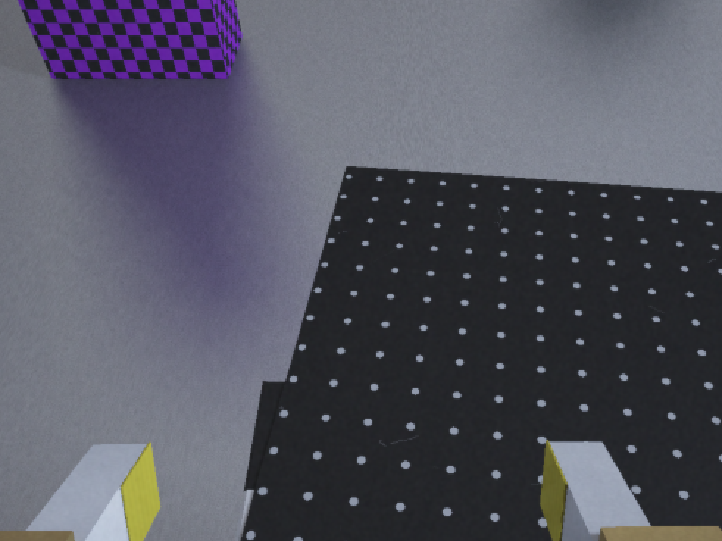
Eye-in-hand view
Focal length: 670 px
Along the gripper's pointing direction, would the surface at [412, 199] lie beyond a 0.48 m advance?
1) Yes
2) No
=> 2
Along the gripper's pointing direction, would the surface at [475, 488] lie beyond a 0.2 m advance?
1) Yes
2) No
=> 2
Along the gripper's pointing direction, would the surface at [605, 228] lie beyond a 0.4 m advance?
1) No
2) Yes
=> 1
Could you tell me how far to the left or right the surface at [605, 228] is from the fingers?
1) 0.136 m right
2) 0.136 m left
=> 1
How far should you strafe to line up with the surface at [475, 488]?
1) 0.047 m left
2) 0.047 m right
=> 2
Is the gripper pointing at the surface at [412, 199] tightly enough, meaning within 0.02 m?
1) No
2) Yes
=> 1
